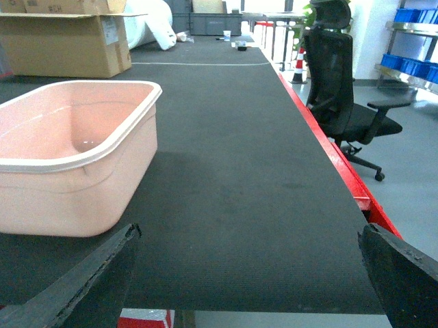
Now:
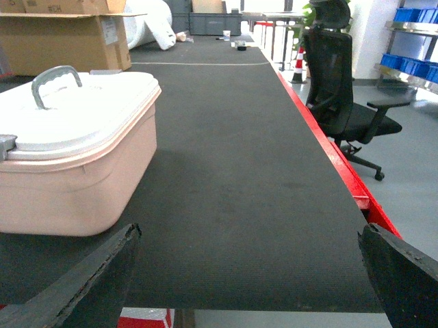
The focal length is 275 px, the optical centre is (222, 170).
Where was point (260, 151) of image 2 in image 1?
[261, 151]
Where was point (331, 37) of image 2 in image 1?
[332, 37]
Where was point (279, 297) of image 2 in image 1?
[280, 298]
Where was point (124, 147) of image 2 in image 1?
[124, 147]
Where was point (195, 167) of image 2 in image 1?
[195, 168]
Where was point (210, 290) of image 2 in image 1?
[211, 291]
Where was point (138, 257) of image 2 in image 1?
[139, 258]
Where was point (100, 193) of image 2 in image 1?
[100, 194]
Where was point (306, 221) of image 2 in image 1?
[307, 221]
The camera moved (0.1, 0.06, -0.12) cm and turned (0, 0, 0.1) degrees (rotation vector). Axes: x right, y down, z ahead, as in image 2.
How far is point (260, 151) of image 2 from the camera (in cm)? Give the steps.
In image 1: (261, 151)
Lens distortion: small
Without the rotation = (261, 151) rotated by (0, 0, -0.1) degrees = (261, 151)
Shift in x = 261 - 260 = 1 px, too small to triangulate
Estimated depth ≈ 62.5 cm
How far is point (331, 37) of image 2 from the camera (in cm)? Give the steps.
In image 1: (332, 37)
Lens distortion: small
Without the rotation = (332, 37) rotated by (0, 0, -0.1) degrees = (332, 37)
Shift in x = 332 - 331 = 1 px, too small to triangulate
Estimated depth ≈ 142.6 cm
